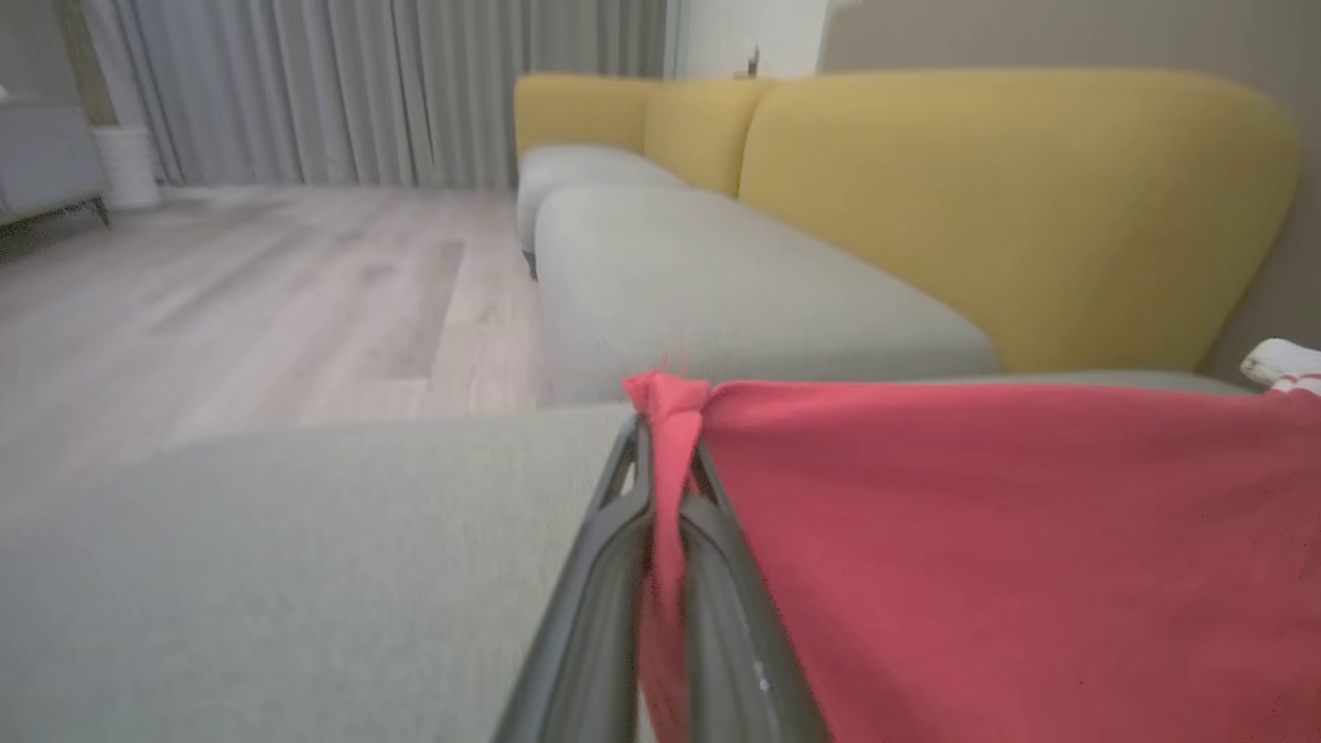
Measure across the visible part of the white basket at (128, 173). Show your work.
Physical span ≈ 34.1 cm
Endpoints: (120, 127), (135, 207)
Apparent span = sqrt((135 - 120)^2 + (207 - 127)^2) = 81 px
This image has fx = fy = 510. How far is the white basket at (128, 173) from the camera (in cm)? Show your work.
Depth = focal length * physical span / apparent span = 510 * 34.1 / 81 = 214.7 cm
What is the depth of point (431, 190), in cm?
302.4
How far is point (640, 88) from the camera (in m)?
2.50
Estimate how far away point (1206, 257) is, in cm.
56.1
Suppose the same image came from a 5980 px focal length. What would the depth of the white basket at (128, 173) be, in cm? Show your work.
Depth = focal length * physical span / apparent span = 5980 * 34.1 / 81 = 2517.5 cm
